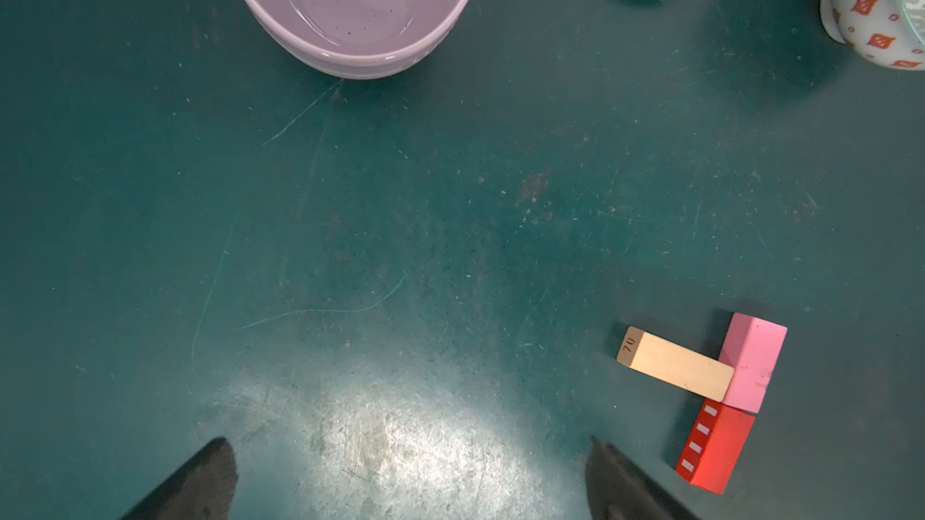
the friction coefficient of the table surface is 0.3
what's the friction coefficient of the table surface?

0.3

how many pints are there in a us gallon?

8 pints

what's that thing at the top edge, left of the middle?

it's a light purple bowl, partly cut off by the edge of the picture.

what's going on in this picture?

a gripper is over a scuffed dark green surface with three small blocks on the right, a light purple bowl at the top and part of a white patterned dish in the top right corner.

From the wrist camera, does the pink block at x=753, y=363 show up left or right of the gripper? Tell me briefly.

Right for the pink block at x=753, y=363.

